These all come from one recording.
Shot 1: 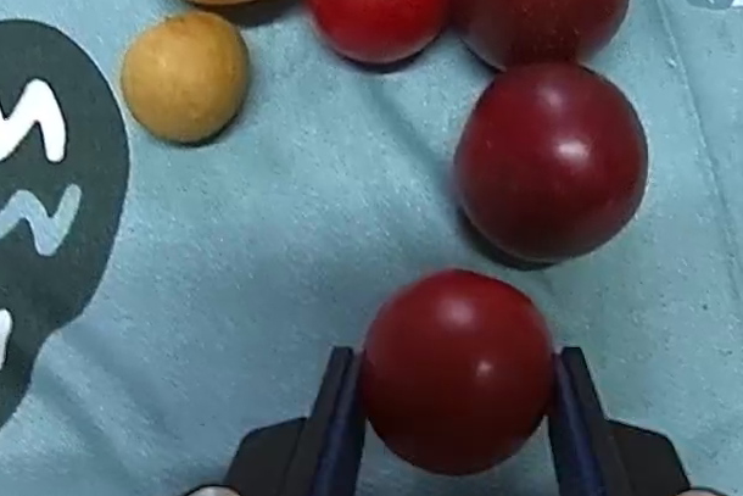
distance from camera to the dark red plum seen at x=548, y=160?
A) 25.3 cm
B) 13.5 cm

B)

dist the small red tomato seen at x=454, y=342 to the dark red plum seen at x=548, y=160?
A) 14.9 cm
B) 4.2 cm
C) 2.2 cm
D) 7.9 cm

B)

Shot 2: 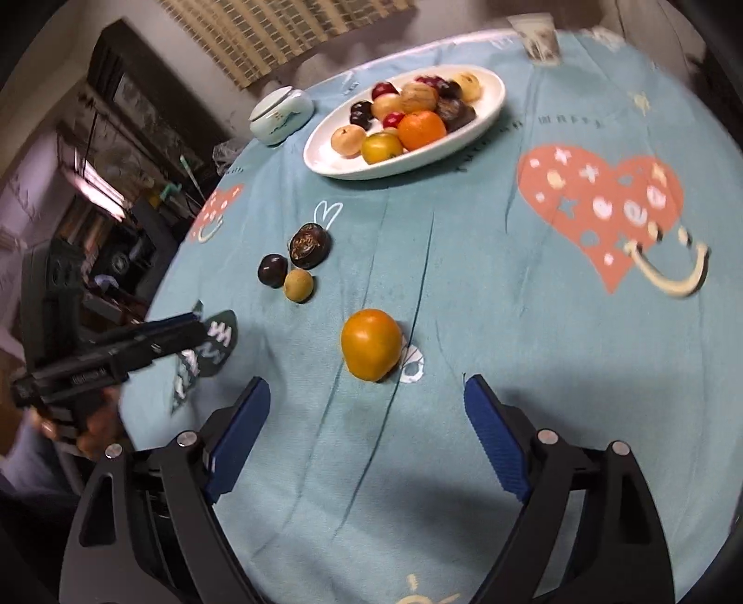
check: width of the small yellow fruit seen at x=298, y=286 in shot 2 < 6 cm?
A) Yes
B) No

A)

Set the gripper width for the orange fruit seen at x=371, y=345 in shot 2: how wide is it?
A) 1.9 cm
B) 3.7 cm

B)

